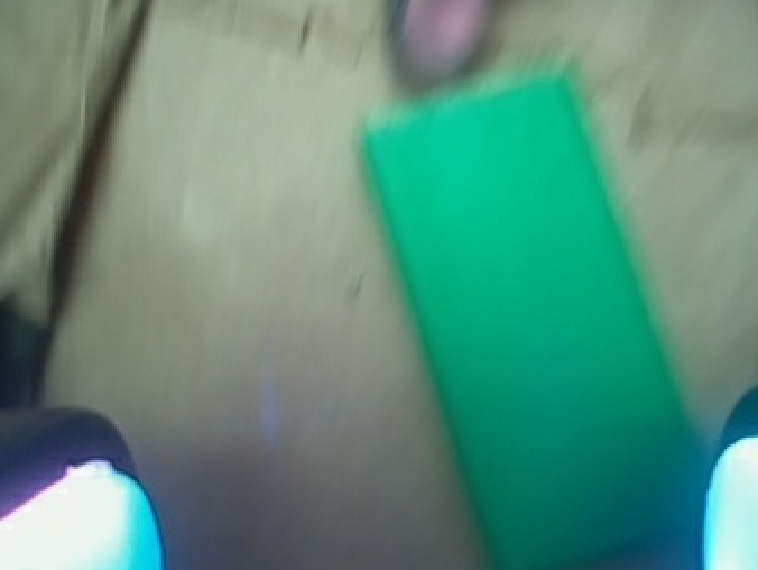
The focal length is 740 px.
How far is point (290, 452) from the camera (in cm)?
10.3
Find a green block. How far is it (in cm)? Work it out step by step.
Pixel: (548, 362)
Edge pixels: (466, 96), (608, 552)
Apparent span = √((608 - 466)² + (552 - 96)²) = 478 px
Physical span ≈ 5.9 cm
Distance from the camera = focal length · physical span / apparent span = 740 · 5.9 / 478 = 9.1 cm
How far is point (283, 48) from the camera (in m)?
0.109
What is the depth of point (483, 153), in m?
0.094
